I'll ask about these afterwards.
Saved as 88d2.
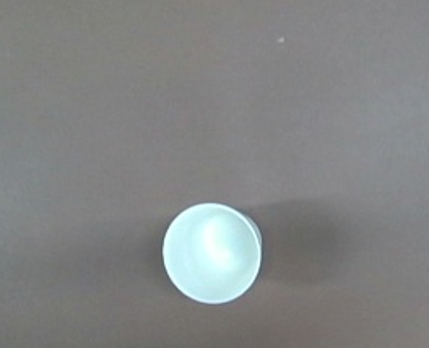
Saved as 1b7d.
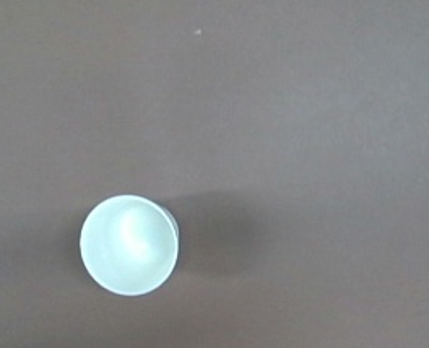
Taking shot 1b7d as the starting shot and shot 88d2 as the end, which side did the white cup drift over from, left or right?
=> Left.
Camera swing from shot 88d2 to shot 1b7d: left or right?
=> Right.
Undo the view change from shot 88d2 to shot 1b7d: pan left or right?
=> Left.
